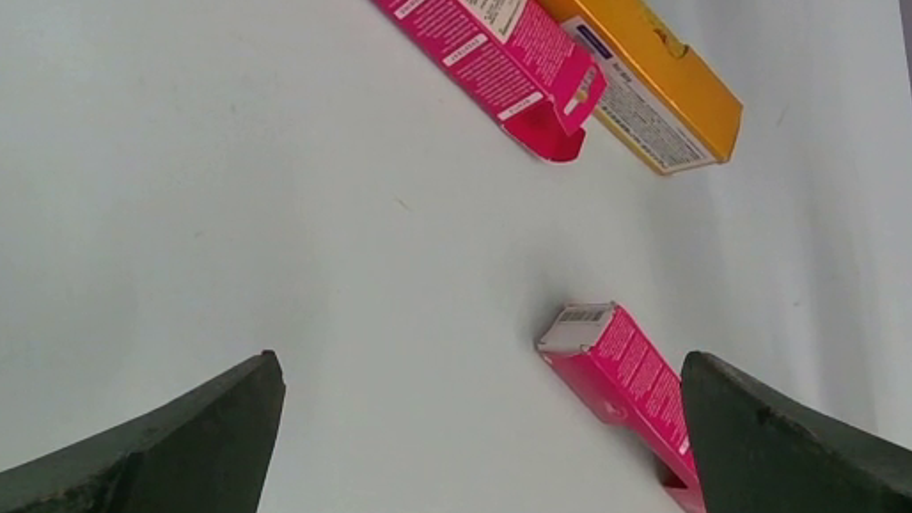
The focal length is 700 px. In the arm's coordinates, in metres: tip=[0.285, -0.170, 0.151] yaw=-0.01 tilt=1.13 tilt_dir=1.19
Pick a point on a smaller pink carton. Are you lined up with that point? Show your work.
Smaller pink carton: at (597, 347)
Going straight down, the gripper lands at: (255, 375)
Offset right in the image ≈ 0.150 m
Offset up in the image ≈ 0.012 m
Image right, in the arm's axes = (cos(yaw), sin(yaw)) = (cos(-0.01), sin(-0.01)) = (1.000, -0.010)
Image up, in the arm's axes = (-sin(yaw), cos(yaw)) = (0.010, 1.000)
Move = offset right × image right + offset up × image up = 0.150 × (1.000, -0.010) + 0.012 × (0.010, 1.000) = (0.150, 0.011) m
Goal = tip + move = (0.285, -0.170) + (0.150, 0.011) = (0.435, -0.159) m
Length of the move = √(0.150² + 0.011²) = 0.150 m
Lined up (within 0.02 m)? 0.150 ≥ 0.02, so no
